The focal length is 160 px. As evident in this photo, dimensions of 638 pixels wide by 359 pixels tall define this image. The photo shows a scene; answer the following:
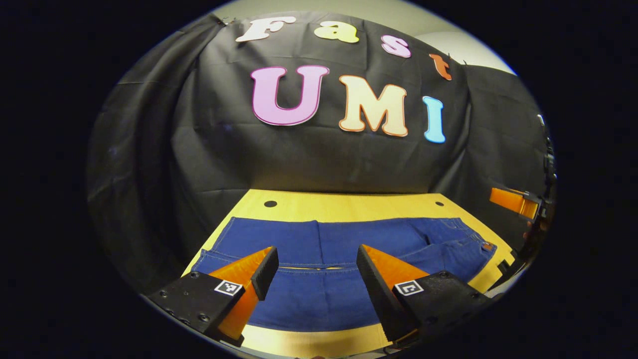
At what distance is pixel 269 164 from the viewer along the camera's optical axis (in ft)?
2.116

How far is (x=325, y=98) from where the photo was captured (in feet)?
1.746

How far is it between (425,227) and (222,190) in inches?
33.69

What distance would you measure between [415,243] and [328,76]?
0.724m

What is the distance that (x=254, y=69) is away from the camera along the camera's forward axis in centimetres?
44.8

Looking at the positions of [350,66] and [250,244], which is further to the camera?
[350,66]

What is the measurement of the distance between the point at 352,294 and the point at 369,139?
23.73 inches

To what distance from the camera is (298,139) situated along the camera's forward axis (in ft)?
1.971

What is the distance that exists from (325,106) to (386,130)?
0.272 meters

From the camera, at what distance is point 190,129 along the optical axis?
0.508 metres

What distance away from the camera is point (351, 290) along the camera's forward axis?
23.2 cm

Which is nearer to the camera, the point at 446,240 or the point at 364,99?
the point at 446,240

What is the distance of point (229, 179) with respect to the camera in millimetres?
657

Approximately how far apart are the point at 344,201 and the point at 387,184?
9.42 inches

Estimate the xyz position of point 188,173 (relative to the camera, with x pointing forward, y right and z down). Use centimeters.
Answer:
(57.1, -62.3, -5.2)

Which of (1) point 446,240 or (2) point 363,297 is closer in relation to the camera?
(2) point 363,297

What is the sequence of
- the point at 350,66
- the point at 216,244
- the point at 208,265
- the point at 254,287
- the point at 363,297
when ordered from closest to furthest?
the point at 254,287 → the point at 363,297 → the point at 208,265 → the point at 216,244 → the point at 350,66

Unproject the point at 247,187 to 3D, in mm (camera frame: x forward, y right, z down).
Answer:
(694, -335, 21)

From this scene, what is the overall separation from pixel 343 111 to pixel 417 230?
1.798 ft

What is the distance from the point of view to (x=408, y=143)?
0.626m

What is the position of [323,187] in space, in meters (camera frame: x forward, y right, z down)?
(0.709, 0.019, 0.022)

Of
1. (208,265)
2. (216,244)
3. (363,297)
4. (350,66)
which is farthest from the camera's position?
(350,66)

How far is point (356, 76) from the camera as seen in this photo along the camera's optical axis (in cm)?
49.7
